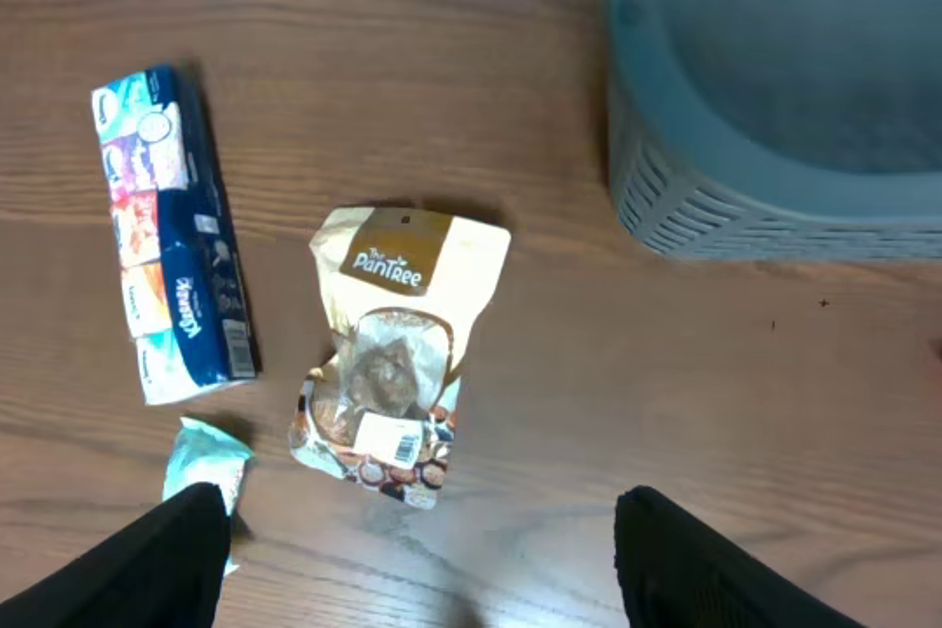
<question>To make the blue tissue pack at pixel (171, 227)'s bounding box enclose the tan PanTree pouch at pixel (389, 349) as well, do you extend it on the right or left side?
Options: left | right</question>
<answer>right</answer>
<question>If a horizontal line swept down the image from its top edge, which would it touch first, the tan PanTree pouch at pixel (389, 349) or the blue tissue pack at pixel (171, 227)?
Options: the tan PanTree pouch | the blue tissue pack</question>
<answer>the blue tissue pack</answer>
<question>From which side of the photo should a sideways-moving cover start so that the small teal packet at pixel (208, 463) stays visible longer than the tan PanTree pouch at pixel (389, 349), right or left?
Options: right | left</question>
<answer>right</answer>
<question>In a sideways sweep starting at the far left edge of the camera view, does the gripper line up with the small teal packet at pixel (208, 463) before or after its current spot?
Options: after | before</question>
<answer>before</answer>
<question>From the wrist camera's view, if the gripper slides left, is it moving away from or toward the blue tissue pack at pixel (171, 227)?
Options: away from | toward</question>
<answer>toward</answer>
